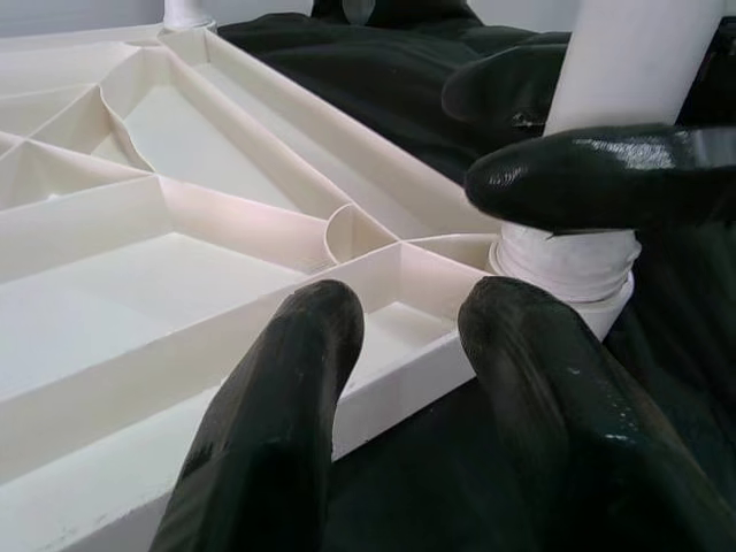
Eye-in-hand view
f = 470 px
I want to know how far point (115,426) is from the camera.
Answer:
About 11.9 cm from the camera.
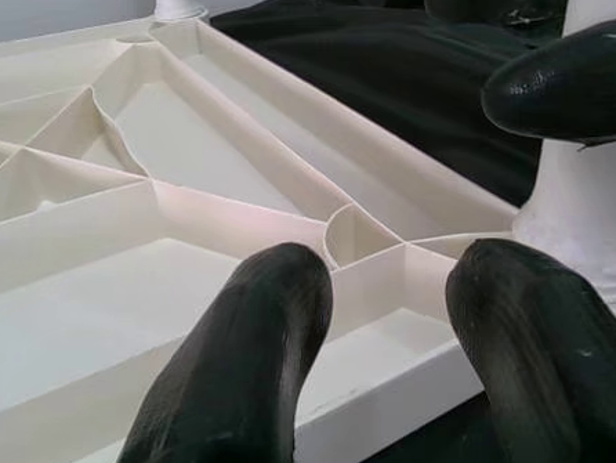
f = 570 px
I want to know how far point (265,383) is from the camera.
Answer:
About 6.3 cm from the camera.
